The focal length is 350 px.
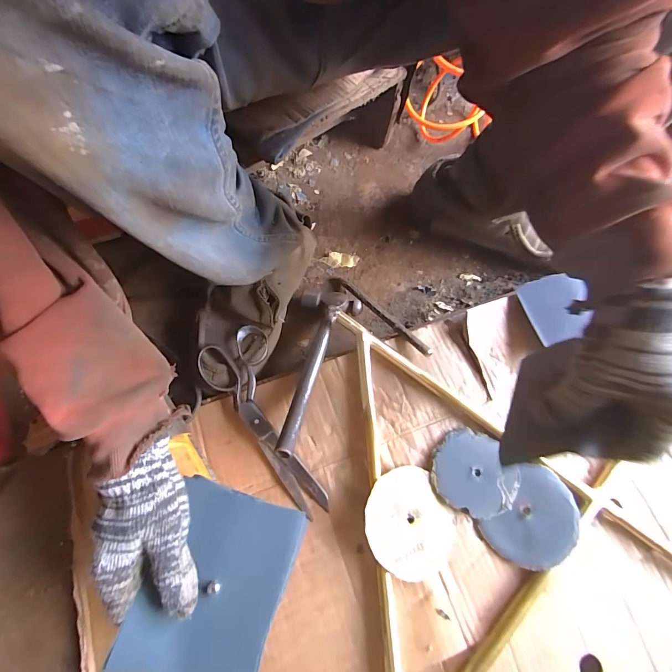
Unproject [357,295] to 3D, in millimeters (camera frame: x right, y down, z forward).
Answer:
(32, -59, 512)

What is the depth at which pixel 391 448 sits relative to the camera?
1.390 feet

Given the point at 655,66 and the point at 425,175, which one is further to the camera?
the point at 425,175

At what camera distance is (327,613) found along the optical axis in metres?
0.362

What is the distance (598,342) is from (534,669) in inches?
13.56

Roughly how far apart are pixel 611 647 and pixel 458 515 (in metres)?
0.190

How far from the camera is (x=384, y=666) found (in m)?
0.341

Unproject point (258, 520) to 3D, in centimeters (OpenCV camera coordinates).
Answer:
(-7.3, 17.2, 32.3)

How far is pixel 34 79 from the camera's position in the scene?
12.6cm

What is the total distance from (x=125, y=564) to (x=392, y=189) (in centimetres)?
61.6

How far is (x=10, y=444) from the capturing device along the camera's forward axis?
0.432 meters

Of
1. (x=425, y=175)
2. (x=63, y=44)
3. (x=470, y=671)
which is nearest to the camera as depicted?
(x=63, y=44)

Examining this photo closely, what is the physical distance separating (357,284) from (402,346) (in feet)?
0.451

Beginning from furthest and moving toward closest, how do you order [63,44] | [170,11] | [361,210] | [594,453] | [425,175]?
[361,210]
[425,175]
[594,453]
[170,11]
[63,44]

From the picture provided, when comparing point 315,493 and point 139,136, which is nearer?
point 139,136

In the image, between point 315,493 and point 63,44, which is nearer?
point 63,44

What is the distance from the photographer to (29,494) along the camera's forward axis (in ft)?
1.300

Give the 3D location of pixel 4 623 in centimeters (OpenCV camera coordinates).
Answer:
(-34.3, 29.7, 35.7)

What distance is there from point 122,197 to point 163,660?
344mm

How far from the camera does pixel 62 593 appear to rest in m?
0.373

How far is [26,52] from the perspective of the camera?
119 mm

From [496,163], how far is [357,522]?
1.449 ft

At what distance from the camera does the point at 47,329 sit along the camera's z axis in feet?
0.780
